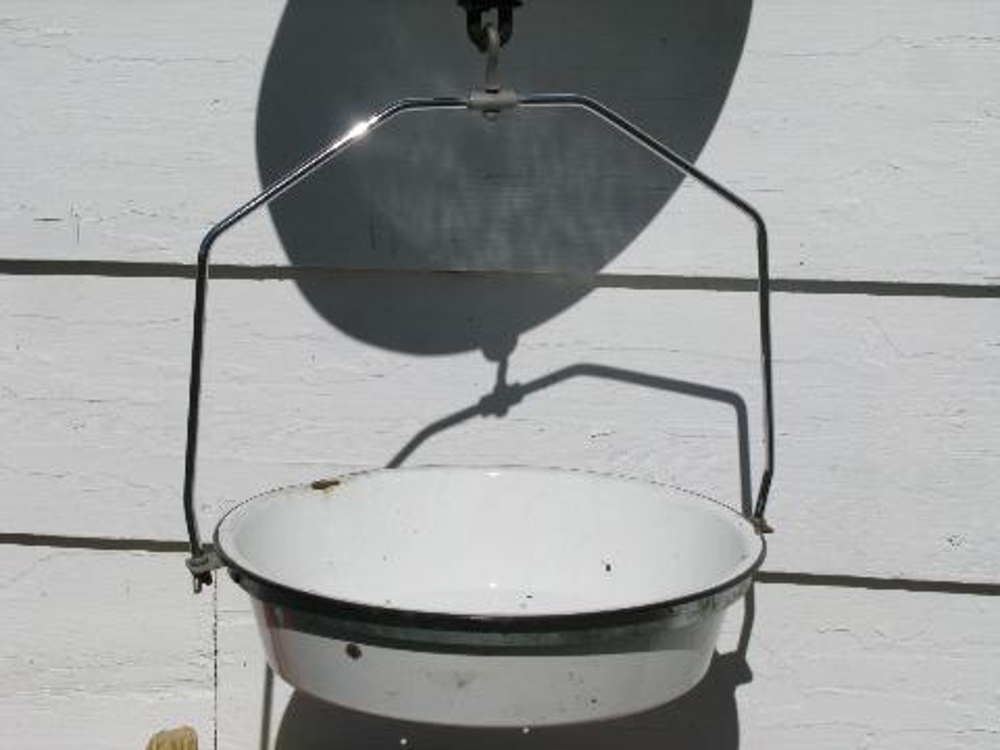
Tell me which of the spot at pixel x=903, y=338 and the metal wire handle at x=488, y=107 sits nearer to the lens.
the metal wire handle at x=488, y=107
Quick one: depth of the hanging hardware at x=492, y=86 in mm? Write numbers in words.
nine hundred ninety-four millimetres
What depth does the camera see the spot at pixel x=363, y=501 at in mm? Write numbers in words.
one thousand one hundred ten millimetres
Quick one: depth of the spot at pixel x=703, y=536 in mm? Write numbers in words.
one thousand fifty-nine millimetres
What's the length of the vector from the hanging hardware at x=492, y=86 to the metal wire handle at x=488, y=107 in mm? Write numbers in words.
twenty-eight millimetres
